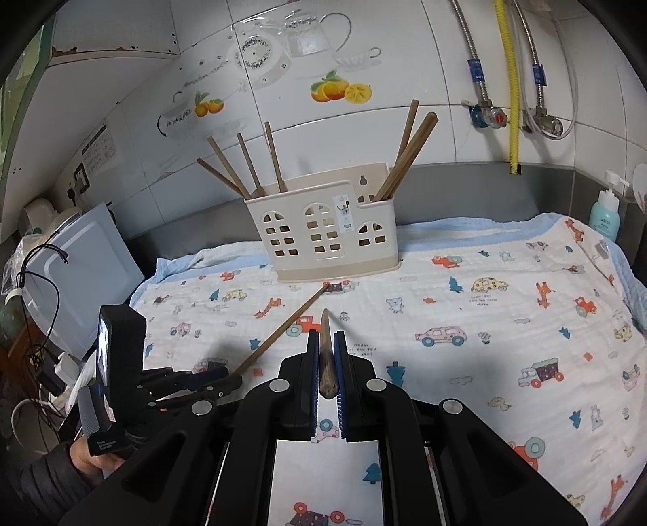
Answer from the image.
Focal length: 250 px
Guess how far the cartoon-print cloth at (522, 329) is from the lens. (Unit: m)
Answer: Approximately 0.21 metres
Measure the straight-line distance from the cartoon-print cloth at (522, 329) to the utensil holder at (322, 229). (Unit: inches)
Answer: Approximately 11 inches
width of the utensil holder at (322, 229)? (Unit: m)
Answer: Approximately 0.19 metres
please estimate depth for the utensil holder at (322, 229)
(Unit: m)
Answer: Approximately 0.32 metres
